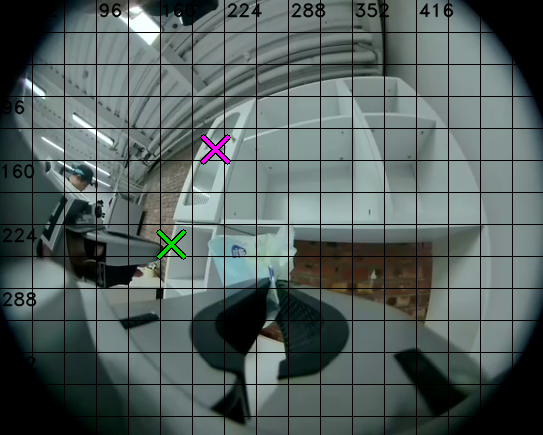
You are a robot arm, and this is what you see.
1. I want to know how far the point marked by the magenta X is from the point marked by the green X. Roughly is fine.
0.44 meters.
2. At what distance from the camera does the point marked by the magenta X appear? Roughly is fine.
0.48 meters.
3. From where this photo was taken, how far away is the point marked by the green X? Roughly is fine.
0.45 meters.
